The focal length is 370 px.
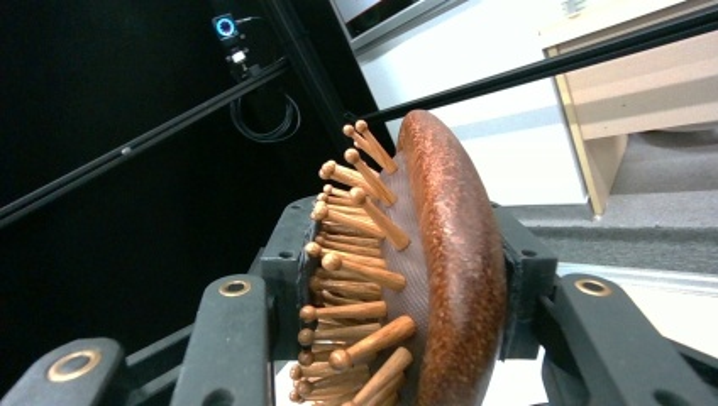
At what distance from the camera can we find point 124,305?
1.116m

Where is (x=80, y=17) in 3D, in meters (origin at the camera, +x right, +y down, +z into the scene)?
(-0.793, -0.529, 1.044)

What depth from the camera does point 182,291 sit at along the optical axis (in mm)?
1228

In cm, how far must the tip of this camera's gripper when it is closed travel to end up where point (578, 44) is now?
122.7

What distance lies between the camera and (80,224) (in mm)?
1033

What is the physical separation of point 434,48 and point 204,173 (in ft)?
3.088

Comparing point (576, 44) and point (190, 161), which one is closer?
point (576, 44)

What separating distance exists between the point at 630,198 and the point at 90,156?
5.991 ft

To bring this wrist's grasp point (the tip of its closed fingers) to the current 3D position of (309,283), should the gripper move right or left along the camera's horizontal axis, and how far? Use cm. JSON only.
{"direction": "left", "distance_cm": 2.0}

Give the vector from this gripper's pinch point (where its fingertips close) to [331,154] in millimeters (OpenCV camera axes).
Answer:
(-126, -215, 1496)

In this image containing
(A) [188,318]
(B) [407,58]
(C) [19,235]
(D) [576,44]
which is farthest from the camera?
(B) [407,58]

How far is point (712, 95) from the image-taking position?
39.46 inches

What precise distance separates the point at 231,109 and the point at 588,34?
1.170 m

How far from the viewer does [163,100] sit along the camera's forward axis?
118.3cm

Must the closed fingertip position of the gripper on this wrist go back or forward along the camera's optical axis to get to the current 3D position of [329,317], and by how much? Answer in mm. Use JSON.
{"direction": "back", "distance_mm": 33}

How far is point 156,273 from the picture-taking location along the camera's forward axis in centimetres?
117.4

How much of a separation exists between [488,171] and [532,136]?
25.0 cm

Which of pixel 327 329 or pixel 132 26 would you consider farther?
pixel 132 26

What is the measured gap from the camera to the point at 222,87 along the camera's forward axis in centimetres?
131.6

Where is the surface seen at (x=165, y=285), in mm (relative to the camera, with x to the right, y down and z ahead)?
(-628, 270, 1192)

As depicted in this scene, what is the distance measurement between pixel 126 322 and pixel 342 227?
1295 mm

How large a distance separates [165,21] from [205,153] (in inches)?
17.26

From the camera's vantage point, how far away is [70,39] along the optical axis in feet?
3.378

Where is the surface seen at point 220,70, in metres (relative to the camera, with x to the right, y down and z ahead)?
(-0.490, -0.474, 1.313)

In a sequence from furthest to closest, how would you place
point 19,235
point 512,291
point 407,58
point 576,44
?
point 407,58
point 576,44
point 19,235
point 512,291

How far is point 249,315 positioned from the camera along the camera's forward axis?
64 mm

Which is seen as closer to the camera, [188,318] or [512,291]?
[512,291]
